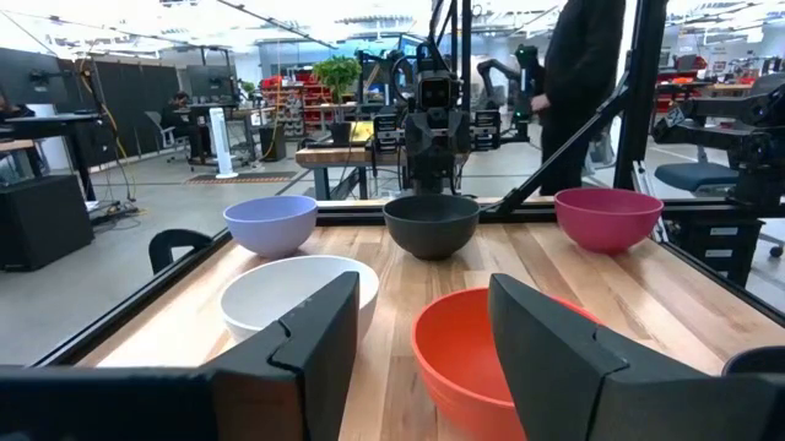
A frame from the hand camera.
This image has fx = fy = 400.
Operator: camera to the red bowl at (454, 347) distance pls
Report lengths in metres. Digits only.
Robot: 0.358
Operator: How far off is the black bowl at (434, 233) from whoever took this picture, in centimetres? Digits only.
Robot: 55.7
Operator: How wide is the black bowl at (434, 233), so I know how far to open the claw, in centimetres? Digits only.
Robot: 12.6
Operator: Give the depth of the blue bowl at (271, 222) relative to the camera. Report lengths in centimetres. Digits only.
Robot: 59.2
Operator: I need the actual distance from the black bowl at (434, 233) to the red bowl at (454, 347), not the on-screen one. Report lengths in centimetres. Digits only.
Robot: 22.2
